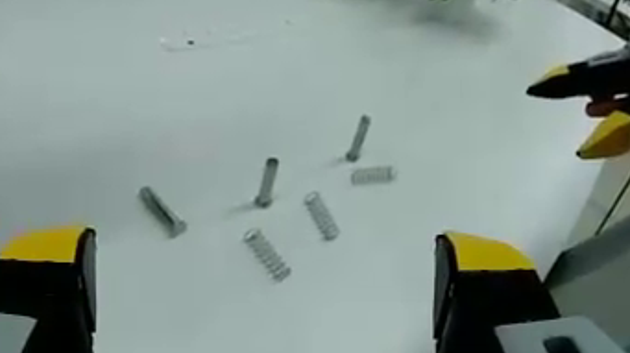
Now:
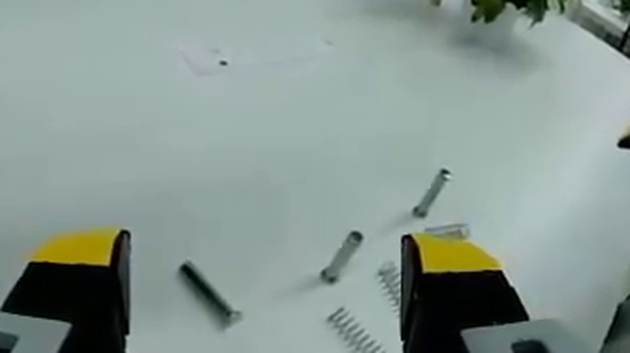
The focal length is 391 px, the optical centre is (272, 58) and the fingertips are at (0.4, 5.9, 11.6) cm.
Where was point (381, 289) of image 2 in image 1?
[307, 215]
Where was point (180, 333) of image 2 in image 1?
[137, 241]
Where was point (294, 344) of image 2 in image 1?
[228, 252]
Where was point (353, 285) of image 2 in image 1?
[283, 210]
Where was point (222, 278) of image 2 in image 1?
[175, 201]
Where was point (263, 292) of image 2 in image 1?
[206, 210]
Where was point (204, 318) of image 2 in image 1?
[156, 229]
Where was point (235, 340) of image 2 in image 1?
[181, 246]
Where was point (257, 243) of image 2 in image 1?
[206, 175]
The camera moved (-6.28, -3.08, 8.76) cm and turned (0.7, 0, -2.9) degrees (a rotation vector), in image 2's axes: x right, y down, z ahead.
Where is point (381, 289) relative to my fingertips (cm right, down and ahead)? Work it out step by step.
In image 1: (307, 215)
Lens distortion: too large to triangulate
Estimated depth ≈ 27.4 cm
Right of the camera ≈ 9.0 cm
Down from the camera ≈ 19.1 cm
Offset = (right, down, depth) − fingertips = (9.0, 19.1, 27.4) − (0.4, 5.9, 11.6) = (8.6, 13.2, 15.8) cm
Would the fingertips close on that exact spot? no
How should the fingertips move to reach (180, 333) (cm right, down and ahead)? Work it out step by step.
In image 1: (137, 241)
Lens distortion: too large to triangulate
Estimated depth ≈ 21.5 cm
Right of the camera ≈ -6.4 cm
Down from the camera ≈ 18.9 cm
Offset = (right, down, depth) − fingertips = (-6.4, 18.9, 21.5) − (0.4, 5.9, 11.6) = (-6.8, 13.0, 9.9) cm
Would the fingertips close on that exact spot? no
